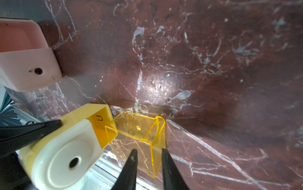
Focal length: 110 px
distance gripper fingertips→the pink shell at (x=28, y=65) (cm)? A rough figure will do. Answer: about 17 centimetres
